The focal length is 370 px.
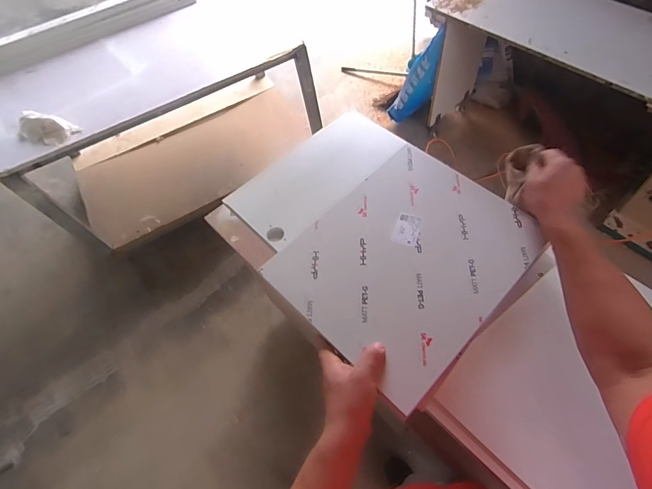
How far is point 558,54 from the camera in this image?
1359 millimetres

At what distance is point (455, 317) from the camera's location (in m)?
0.507

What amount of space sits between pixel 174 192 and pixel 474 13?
168.6 centimetres

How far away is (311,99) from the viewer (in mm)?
1847

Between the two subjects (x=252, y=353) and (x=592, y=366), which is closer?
(x=592, y=366)

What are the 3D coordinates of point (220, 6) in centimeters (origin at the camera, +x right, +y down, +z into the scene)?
(-54.3, -124.3, 199.0)

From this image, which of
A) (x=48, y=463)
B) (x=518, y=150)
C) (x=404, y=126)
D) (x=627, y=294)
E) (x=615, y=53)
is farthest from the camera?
(x=404, y=126)

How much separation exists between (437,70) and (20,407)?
255.4 cm

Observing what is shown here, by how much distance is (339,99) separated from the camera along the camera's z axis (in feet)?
8.636

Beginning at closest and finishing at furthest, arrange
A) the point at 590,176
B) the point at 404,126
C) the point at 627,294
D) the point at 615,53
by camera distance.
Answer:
the point at 627,294, the point at 615,53, the point at 590,176, the point at 404,126

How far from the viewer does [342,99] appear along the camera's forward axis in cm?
262.3

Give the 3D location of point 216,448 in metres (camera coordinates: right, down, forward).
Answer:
(-0.451, 0.851, 1.591)

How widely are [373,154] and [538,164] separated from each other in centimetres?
39.4

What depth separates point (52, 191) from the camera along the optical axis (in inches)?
91.84

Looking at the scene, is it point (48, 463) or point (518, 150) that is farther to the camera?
point (48, 463)

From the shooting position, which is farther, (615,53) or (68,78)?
(68,78)

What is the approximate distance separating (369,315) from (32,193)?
1524 mm

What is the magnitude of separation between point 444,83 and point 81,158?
7.032 ft

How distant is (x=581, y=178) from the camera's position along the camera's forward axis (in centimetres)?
50.1

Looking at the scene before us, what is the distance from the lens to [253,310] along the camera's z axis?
1792 millimetres

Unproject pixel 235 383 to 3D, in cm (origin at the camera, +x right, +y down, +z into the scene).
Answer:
(-39.3, 62.1, 168.6)

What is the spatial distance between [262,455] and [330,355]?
129.4 cm

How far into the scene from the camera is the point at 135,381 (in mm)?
1790
